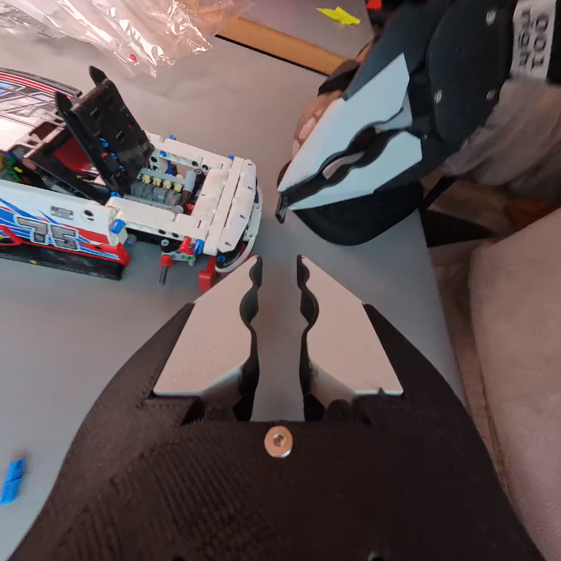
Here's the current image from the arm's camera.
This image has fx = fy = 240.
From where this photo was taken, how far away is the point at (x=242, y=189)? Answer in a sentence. Measured from the camera, the point at (x=242, y=189) is 18.4 cm away.
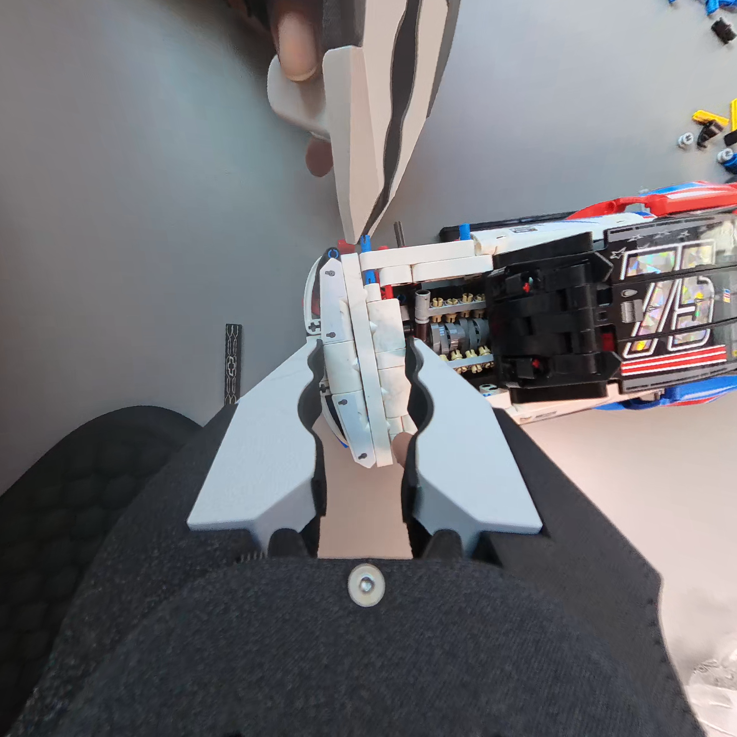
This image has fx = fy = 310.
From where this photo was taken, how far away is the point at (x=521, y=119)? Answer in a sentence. Measured from the camera, the point at (x=521, y=119) is 19.2 cm away.
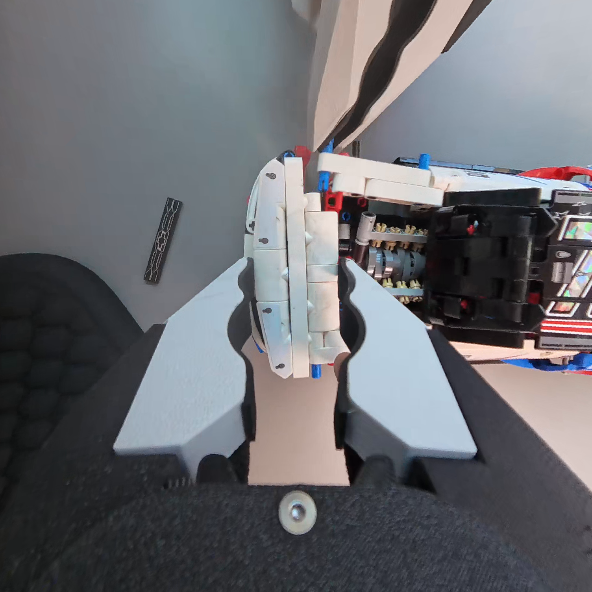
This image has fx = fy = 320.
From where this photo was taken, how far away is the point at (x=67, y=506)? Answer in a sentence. Measured from the camera, the point at (x=67, y=506) is 5.5 cm away.
